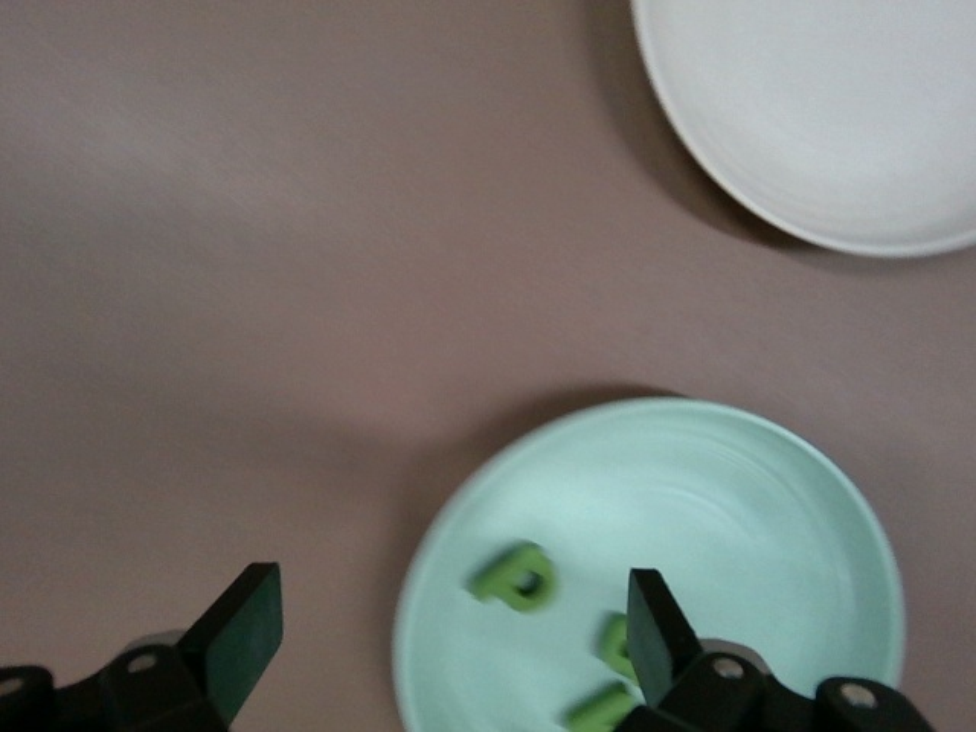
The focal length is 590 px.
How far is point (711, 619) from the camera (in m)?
0.248
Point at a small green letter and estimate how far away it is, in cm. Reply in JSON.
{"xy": [520, 578], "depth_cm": 24.1}
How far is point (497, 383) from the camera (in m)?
0.237
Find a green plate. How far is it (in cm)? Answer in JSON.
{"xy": [699, 491], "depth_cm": 24.1}
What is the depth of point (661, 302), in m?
0.238
